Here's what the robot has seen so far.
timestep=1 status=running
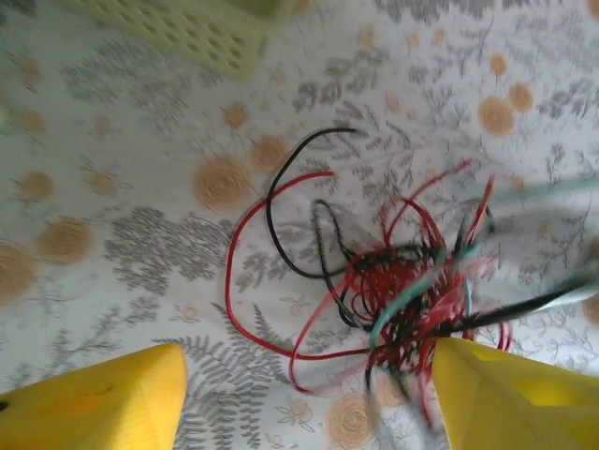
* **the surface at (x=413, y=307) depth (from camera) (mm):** 275
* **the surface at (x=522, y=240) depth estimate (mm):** 327
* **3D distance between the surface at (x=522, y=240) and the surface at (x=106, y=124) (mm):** 351
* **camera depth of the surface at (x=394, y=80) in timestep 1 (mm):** 314
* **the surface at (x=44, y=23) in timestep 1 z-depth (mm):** 244
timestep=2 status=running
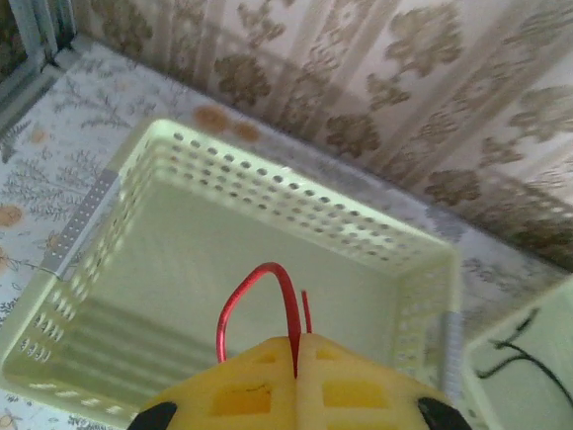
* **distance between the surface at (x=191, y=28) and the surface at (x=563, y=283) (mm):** 524
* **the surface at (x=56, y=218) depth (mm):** 326
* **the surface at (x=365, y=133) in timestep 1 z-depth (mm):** 299
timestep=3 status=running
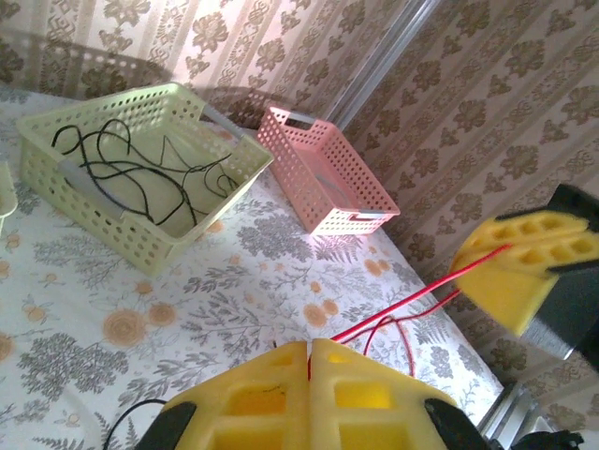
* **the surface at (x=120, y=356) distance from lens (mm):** 352
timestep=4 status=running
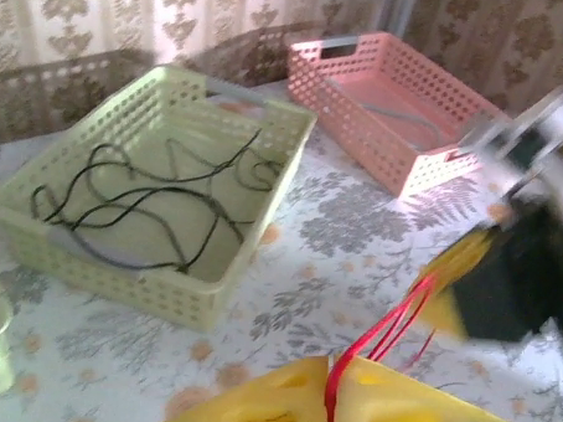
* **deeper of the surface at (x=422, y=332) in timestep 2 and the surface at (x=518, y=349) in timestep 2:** surface at (x=518, y=349) in timestep 2
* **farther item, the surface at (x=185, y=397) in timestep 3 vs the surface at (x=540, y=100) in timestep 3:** surface at (x=540, y=100) in timestep 3
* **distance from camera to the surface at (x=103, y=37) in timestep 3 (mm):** 543
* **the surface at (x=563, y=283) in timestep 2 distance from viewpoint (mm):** 465
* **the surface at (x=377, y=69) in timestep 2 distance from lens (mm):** 374
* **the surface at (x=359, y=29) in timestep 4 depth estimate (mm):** 879
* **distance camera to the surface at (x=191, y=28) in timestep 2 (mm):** 398
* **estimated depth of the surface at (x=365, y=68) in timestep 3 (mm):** 892
